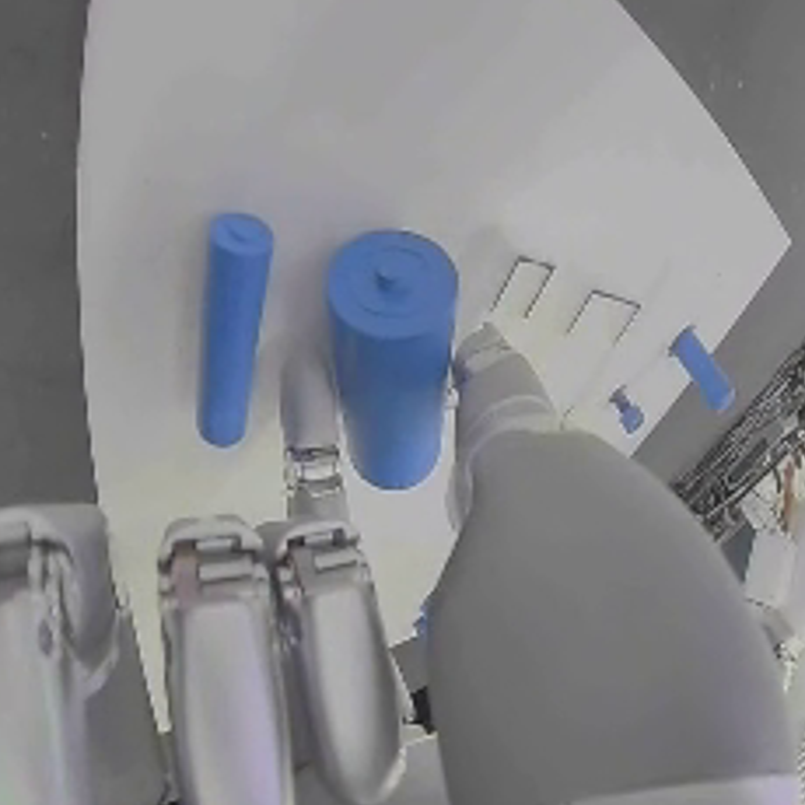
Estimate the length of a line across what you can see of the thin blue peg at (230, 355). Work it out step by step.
Physical size: about 5.3 cm
Edge pixels: (223, 446), (242, 216)
Size in the image = sqrt((242 - 223)^2 + (446 - 216)^2) = 231 px
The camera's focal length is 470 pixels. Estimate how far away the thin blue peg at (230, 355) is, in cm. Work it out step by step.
Depth = focal length * physical size / size in the image = 470 * 5.3 / 231 = 10.8 cm
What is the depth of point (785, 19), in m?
0.130
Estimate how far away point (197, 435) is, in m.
0.135
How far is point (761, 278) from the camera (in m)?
0.283
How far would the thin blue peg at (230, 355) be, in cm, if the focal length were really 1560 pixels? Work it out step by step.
Depth = focal length * physical size / size in the image = 1560 * 5.3 / 231 = 35.8 cm
